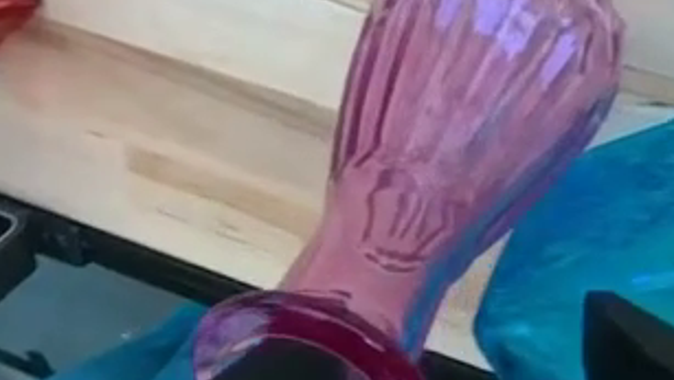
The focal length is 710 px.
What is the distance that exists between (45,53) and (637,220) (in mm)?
226

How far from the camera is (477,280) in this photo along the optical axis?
259mm

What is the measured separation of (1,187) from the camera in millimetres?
333

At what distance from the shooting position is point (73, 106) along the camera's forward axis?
0.288 m

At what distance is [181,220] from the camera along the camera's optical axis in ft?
0.987

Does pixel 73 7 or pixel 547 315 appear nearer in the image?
pixel 547 315

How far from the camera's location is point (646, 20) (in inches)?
7.47

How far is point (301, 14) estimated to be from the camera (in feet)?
0.751

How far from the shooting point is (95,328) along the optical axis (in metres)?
1.875

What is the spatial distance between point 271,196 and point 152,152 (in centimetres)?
5.1

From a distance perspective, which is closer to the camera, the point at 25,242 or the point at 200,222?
the point at 200,222

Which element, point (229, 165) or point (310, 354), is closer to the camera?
point (310, 354)

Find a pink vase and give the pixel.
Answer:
(442, 139)

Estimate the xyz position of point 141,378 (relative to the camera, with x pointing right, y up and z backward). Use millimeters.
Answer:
(-238, -233, -896)

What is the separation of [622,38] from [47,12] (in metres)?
0.200

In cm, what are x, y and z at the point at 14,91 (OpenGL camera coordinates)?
(-12.8, 3.9, -29.6)

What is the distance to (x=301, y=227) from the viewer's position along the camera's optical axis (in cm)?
27.8
